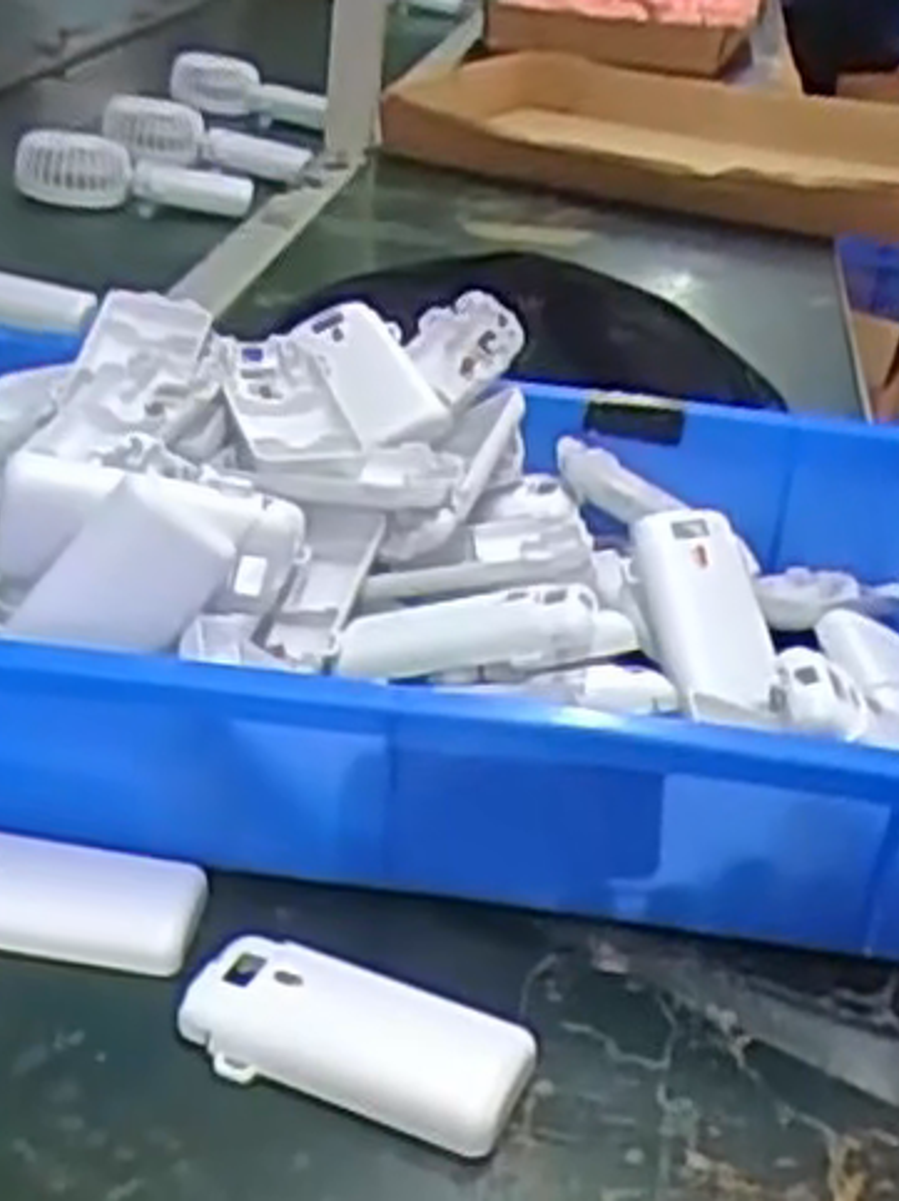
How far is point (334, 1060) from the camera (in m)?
0.442
